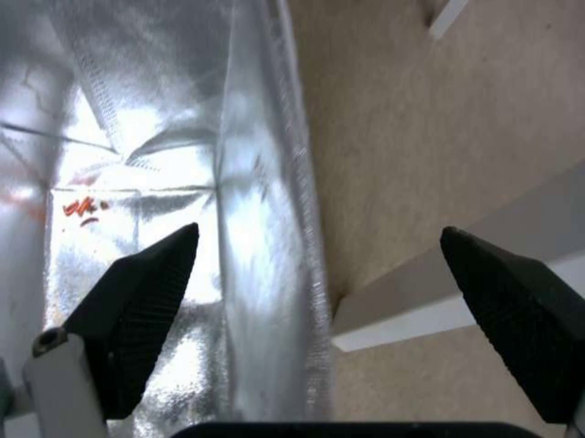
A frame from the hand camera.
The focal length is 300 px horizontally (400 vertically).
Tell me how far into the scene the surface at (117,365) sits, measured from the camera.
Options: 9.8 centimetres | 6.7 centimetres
6.7 centimetres

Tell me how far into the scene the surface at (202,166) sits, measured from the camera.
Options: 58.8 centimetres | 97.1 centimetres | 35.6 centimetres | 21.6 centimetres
35.6 centimetres

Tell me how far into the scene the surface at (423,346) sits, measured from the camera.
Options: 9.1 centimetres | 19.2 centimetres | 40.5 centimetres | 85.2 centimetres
40.5 centimetres

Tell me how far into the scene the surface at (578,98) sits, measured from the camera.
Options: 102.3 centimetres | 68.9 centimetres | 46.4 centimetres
68.9 centimetres

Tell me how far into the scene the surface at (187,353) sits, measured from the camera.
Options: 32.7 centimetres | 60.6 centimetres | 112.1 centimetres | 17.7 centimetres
32.7 centimetres

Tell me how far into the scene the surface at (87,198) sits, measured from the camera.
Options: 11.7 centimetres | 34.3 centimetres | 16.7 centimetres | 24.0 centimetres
34.3 centimetres

